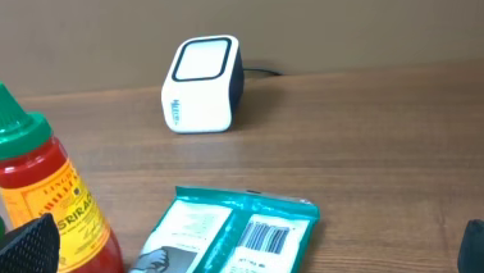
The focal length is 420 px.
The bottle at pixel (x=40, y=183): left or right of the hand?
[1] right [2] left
[2]
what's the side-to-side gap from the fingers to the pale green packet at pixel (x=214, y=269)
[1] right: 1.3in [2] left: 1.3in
[2]
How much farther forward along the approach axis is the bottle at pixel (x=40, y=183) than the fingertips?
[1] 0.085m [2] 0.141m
[2]
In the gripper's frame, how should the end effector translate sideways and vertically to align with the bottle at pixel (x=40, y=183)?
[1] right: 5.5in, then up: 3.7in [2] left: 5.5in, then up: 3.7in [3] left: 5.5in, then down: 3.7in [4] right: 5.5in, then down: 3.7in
[3]
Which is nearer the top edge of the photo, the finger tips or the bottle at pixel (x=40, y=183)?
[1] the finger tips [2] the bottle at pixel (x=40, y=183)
[2]
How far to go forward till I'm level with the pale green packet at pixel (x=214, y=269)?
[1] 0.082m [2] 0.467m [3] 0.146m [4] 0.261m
[3]
